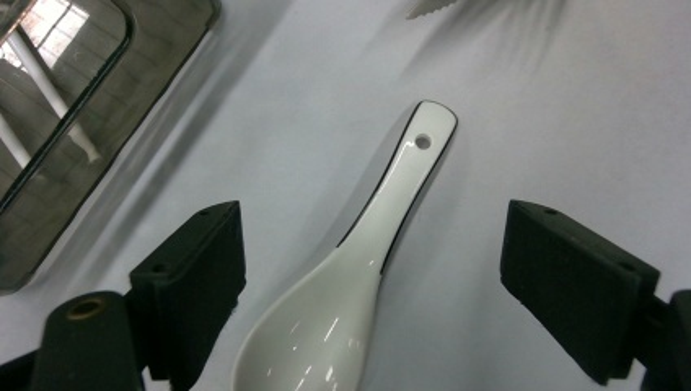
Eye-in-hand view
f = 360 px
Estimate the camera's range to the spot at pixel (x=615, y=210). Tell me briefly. Approximately 13.4 cm.
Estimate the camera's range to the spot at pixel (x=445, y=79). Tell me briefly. Approximately 14.3 cm.
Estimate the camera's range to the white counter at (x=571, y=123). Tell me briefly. Approximately 13.8 cm.
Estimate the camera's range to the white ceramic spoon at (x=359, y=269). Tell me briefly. Approximately 12.7 cm.
